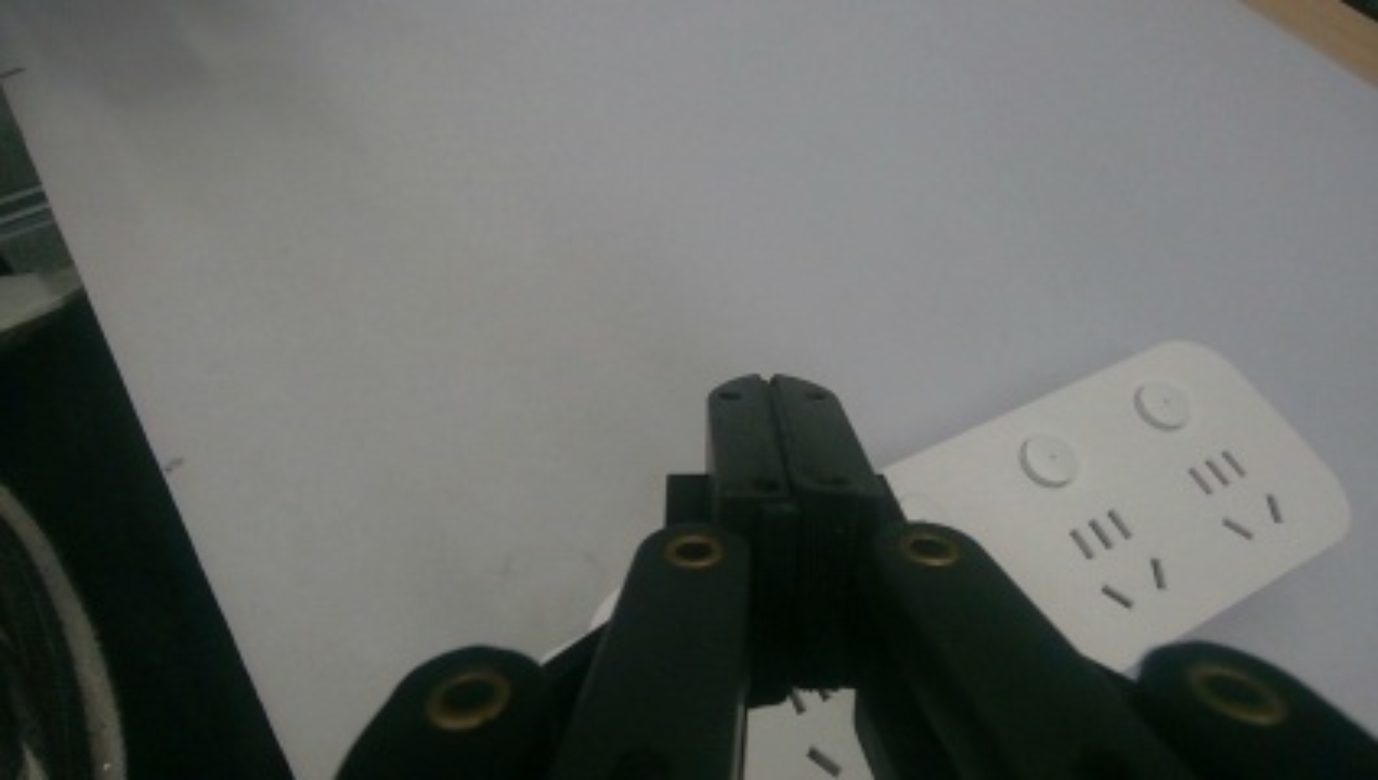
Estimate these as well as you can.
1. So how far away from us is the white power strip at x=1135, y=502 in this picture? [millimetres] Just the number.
187
